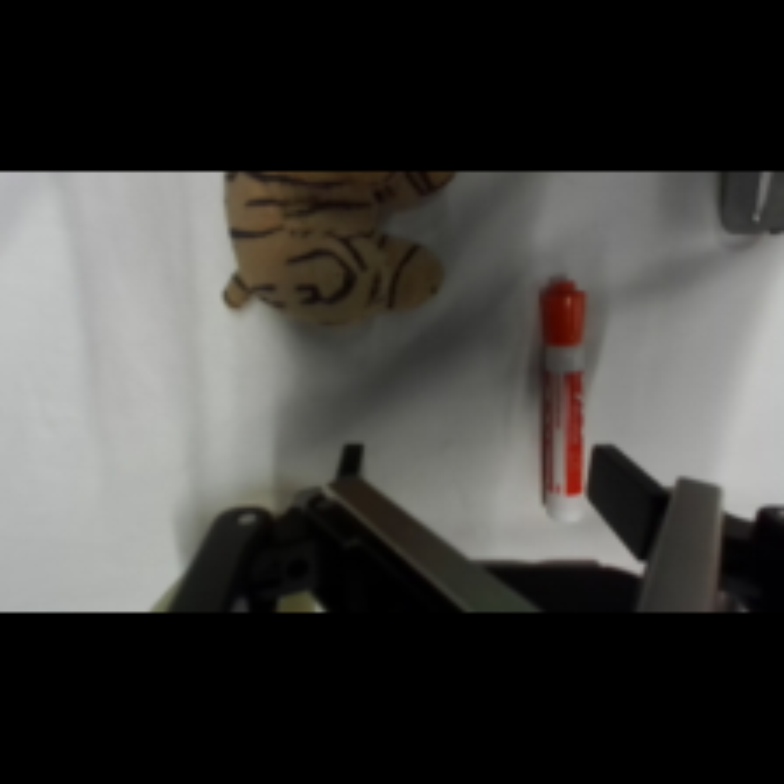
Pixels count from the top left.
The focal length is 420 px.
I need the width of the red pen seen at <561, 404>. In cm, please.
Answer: About 1.8 centimeters across.
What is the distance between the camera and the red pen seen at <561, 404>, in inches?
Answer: The depth is 8.3 inches.
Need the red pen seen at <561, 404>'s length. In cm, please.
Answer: 12.7 centimeters, roughly.
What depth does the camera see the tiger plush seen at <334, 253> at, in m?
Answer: It's about 0.131 meters away.
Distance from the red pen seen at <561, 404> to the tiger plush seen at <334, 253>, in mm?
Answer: Close to 139 millimeters.
